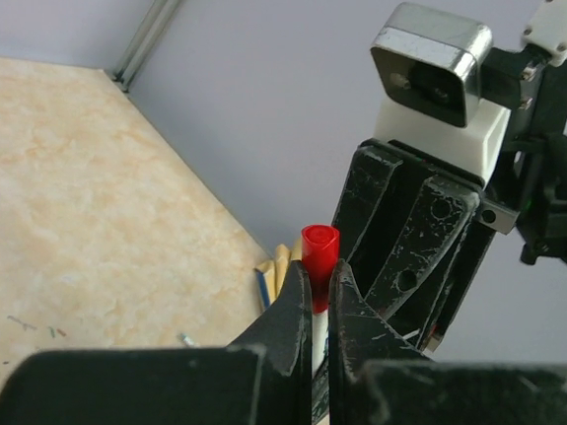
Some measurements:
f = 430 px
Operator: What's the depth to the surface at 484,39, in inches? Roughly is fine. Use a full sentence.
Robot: The surface at 484,39 has a depth from the camera of 6 inches.
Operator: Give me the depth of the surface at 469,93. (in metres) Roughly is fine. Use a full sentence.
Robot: In camera coordinates, the surface at 469,93 has a depth of 0.16 metres.
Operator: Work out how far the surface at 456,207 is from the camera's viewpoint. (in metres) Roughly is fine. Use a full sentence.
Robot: The z-distance from the camera to the surface at 456,207 is 0.16 metres.
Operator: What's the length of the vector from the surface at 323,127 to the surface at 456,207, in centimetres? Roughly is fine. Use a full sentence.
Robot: From the surface at 323,127 to the surface at 456,207 it is 56 centimetres.
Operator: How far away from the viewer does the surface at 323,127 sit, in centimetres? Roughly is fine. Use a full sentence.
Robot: The camera sees the surface at 323,127 at a depth of 71 centimetres.
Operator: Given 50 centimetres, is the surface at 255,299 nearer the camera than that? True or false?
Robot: false
